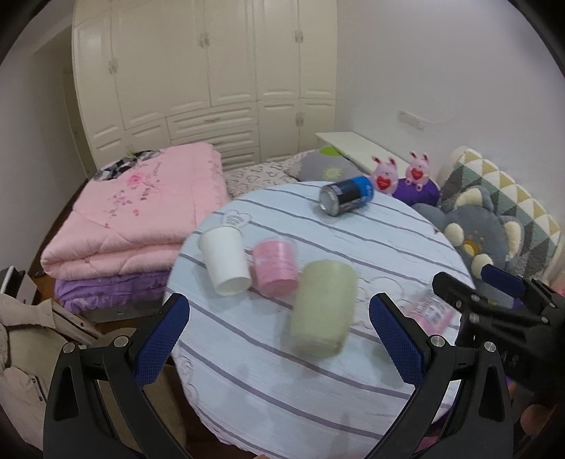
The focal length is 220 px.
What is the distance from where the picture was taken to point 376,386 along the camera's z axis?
0.192 metres

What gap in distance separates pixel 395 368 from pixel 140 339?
0.277 metres

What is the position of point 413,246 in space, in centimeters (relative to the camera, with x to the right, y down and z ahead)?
(26.1, 2.8, 36.2)

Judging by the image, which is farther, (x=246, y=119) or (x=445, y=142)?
(x=246, y=119)

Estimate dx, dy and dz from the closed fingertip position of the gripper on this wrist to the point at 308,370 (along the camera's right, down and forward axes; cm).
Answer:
(3.6, 12.8, 8.7)

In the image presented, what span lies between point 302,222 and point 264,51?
69.02 inches

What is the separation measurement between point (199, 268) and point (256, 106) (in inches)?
68.75

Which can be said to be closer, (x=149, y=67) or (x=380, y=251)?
(x=380, y=251)

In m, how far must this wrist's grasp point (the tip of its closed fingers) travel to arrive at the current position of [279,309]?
0.171

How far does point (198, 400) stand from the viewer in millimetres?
185

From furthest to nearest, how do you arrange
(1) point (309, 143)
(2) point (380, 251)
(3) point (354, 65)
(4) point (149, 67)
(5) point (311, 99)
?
(1) point (309, 143) > (5) point (311, 99) > (3) point (354, 65) > (4) point (149, 67) > (2) point (380, 251)

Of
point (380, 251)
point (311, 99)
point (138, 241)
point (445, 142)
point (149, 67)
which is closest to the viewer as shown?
point (380, 251)

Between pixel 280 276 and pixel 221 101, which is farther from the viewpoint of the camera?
pixel 221 101

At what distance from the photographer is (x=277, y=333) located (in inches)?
10.18

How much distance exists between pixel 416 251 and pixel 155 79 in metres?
1.958

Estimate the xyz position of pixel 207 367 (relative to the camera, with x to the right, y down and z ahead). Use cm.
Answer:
(-8.6, 16.4, 21.9)

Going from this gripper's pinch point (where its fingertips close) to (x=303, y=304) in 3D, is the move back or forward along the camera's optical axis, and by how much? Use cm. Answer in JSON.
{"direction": "forward", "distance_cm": 10.2}

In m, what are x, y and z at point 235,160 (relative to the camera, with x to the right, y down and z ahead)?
(-0.390, -0.663, 1.897)

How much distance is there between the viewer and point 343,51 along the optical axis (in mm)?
1390

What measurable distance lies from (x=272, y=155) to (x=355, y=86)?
1.023 metres

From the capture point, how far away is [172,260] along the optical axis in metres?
0.720

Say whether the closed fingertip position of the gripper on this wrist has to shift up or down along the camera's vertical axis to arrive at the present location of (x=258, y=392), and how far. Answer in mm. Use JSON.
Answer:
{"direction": "down", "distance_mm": 147}

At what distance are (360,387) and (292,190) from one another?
1.400 feet

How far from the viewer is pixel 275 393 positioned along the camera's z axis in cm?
19.6

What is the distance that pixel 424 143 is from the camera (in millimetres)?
1055

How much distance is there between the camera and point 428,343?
0.062 m

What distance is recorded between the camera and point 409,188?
786 mm
